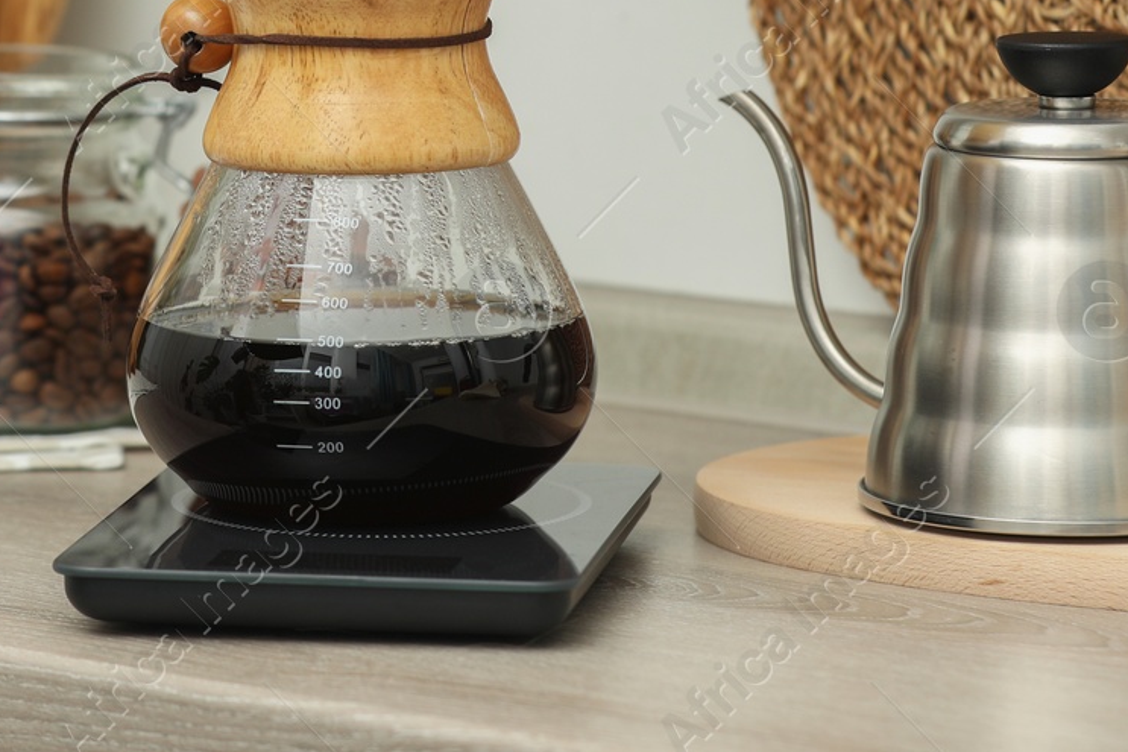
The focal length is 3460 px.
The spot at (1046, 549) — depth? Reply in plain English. The z-distance from the camera to the spot at (1046, 549) is 98.6 cm.
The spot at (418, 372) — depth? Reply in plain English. The z-distance from the camera to the spot at (418, 372) is 96.6 cm.
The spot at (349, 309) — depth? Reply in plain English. The z-distance from the camera to the spot at (349, 309) is 97.9 cm.
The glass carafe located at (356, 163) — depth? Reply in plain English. The z-distance from the camera to the glass carafe located at (356, 163) is 98.3 cm.
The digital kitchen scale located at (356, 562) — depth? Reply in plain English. The z-distance from the camera to the digital kitchen scale located at (356, 562) is 96.1 cm.
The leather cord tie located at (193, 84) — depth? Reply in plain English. The z-distance from the camera to the leather cord tie located at (193, 84) is 101.0 cm.
